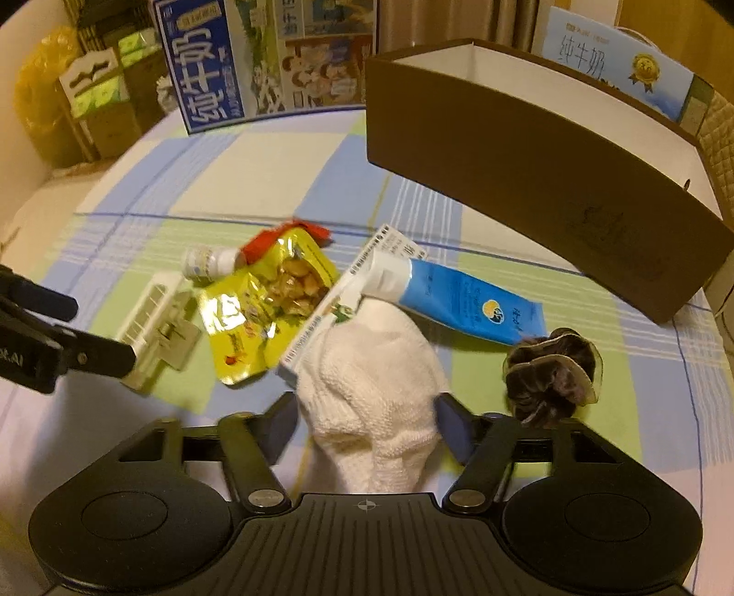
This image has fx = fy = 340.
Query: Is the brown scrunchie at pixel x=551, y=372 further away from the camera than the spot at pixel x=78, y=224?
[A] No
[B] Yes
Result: A
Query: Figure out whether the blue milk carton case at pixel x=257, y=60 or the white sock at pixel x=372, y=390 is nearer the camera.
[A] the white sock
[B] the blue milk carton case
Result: A
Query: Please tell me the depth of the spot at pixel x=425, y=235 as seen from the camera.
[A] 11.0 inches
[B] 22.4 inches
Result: A
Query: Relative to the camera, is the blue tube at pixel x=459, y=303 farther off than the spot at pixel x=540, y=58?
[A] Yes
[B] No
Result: B
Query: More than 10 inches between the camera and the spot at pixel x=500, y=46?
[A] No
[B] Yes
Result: B
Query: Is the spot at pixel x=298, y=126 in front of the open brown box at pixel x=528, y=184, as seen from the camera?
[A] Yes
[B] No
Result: B
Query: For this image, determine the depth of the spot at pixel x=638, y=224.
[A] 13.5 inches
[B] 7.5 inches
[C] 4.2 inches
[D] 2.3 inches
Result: B
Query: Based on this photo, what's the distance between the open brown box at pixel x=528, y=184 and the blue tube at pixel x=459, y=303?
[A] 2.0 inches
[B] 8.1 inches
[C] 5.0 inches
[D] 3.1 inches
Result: C
